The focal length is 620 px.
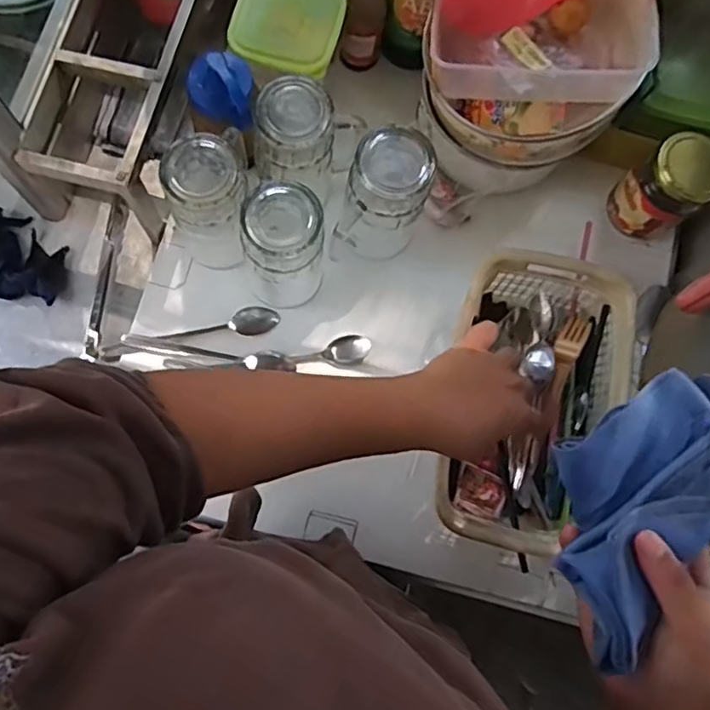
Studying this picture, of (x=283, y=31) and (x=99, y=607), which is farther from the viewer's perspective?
(x=283, y=31)

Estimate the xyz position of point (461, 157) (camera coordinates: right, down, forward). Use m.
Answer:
(0.092, -0.176, 0.560)

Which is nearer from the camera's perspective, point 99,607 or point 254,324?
point 99,607

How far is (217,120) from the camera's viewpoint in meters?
0.537

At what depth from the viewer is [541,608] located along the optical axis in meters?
0.565

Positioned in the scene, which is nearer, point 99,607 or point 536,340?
point 99,607

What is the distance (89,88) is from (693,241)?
62.0 centimetres

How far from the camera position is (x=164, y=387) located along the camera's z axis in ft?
1.195

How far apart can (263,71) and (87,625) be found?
48.7 centimetres

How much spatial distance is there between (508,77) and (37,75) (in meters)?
0.400

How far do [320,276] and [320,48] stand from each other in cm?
20.2

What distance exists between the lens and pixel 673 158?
565mm

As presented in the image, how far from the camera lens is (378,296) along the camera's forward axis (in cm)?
60.1

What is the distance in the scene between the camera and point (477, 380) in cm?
46.8

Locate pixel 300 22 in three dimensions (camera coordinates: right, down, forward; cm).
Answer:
(-5.1, -29.5, 54.5)

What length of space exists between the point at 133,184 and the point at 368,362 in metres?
0.269

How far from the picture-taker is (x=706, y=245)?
0.616 meters

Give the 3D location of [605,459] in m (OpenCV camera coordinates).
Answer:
(0.143, 0.061, 0.372)

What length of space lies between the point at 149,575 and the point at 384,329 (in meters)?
0.379

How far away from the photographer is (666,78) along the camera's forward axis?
595 mm

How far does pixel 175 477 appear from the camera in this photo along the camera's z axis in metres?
0.337
